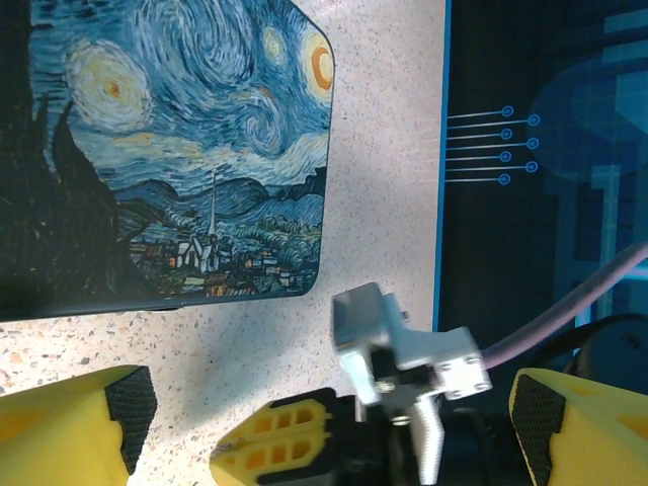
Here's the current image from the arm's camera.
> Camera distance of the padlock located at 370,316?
The camera is 16.5 cm from the padlock located at 370,316.
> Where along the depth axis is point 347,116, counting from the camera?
That's 36.8 cm.
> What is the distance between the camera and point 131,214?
11.2 cm or so.
